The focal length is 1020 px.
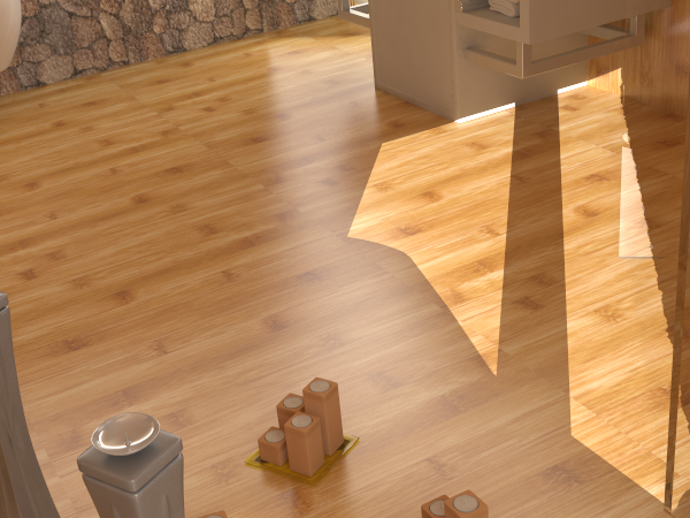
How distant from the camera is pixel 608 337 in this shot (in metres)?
1.97

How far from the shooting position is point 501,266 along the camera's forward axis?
2.26m

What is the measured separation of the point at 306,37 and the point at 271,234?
184cm

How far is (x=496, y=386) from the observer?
1858 millimetres

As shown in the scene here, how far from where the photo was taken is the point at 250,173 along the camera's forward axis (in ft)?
9.42

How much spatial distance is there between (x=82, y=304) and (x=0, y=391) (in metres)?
0.90

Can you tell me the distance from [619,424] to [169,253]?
117 cm

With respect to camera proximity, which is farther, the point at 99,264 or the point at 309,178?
the point at 309,178

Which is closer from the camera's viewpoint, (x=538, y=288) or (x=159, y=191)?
(x=538, y=288)

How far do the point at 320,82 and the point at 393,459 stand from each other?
2.11 meters

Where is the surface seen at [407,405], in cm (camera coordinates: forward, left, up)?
(183, -11, -26)

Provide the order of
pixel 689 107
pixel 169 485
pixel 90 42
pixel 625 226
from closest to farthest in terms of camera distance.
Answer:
pixel 169 485 < pixel 689 107 < pixel 625 226 < pixel 90 42

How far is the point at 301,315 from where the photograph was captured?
2136mm

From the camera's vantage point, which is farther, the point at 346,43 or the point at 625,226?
the point at 346,43

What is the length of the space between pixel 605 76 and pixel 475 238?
1.09 meters

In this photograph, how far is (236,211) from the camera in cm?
264

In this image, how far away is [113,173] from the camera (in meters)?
2.97

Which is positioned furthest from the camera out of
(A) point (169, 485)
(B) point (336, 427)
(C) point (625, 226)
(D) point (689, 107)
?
(C) point (625, 226)

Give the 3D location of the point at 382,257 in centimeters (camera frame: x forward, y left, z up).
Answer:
(234, -8, 0)

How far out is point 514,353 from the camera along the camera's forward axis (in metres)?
1.95

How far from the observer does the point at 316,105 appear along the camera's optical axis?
3352mm

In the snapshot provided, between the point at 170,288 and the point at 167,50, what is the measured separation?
1995mm

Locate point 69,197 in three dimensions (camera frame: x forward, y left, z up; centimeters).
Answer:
(283, 78, 17)
